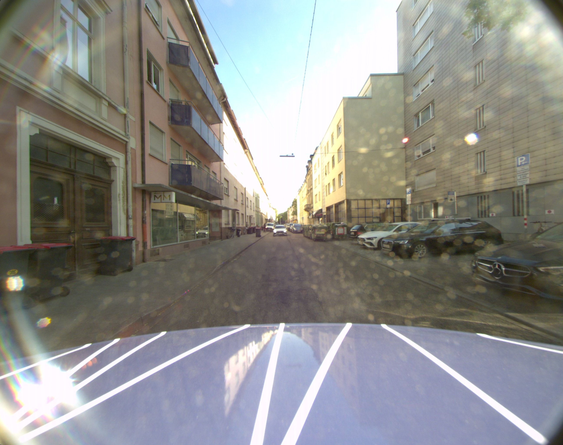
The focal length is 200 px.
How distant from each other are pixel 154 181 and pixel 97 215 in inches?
105

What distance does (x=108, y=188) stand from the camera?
6.02 m

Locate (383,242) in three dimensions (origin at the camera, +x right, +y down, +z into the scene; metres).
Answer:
(4.49, 0.79, 8.80)

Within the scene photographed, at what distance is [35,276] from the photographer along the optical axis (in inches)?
133

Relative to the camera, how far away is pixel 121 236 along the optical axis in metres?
6.21

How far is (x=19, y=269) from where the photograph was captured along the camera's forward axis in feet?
10.4

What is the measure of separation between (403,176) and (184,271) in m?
20.9

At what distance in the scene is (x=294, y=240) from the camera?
19.4 metres

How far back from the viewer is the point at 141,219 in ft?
23.0

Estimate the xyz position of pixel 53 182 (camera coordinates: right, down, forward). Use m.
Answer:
(-5.34, -0.99, 4.62)

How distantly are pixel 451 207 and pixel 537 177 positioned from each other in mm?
5093

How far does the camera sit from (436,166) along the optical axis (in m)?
15.7

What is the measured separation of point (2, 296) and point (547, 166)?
17931mm

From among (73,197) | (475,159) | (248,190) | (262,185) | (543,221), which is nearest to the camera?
(73,197)

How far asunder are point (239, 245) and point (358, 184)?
13.0 meters

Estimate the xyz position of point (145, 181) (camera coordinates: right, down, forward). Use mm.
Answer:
(-5140, -1636, 7413)

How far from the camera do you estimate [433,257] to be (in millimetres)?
8363

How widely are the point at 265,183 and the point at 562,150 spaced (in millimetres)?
56837

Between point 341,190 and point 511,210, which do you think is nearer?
point 511,210

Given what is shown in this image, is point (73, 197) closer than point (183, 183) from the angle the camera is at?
Yes

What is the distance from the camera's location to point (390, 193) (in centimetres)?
1946

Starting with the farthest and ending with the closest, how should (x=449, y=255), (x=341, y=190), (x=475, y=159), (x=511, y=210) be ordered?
(x=341, y=190), (x=475, y=159), (x=511, y=210), (x=449, y=255)
